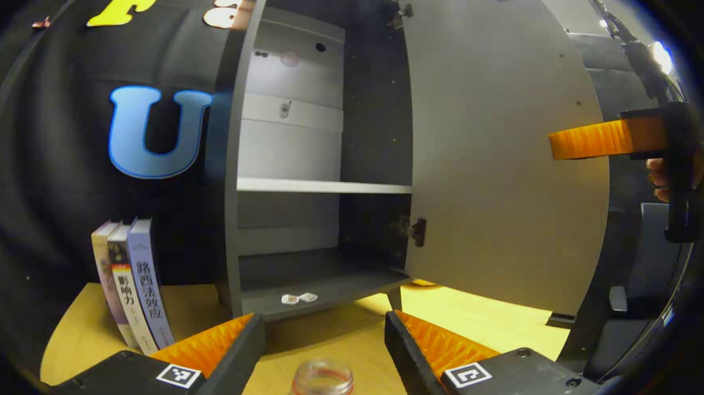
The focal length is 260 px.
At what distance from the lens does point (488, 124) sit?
0.378 meters

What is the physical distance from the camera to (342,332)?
1.578ft

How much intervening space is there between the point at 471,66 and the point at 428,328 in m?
0.483

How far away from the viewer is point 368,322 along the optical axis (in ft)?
1.732

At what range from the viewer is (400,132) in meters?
0.548

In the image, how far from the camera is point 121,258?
24.5cm

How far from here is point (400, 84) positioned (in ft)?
1.766

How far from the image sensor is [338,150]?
0.726m

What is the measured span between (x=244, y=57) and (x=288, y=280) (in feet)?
1.437

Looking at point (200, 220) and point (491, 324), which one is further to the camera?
point (200, 220)

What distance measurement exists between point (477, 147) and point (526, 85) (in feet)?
0.515

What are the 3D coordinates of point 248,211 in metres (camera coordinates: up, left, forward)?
(-0.040, 0.248, 0.580)

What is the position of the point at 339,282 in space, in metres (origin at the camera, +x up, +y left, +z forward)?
(-0.186, 0.022, 0.470)

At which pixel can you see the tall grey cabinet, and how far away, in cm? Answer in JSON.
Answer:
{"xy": [326, 144], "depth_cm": 69.9}

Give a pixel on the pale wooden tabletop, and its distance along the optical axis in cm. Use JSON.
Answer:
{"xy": [341, 335], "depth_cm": 46.8}

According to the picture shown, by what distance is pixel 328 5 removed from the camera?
54.9 centimetres

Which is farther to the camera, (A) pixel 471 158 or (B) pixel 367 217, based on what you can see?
(B) pixel 367 217

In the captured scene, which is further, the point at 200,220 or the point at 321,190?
the point at 200,220

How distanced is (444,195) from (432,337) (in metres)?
0.380
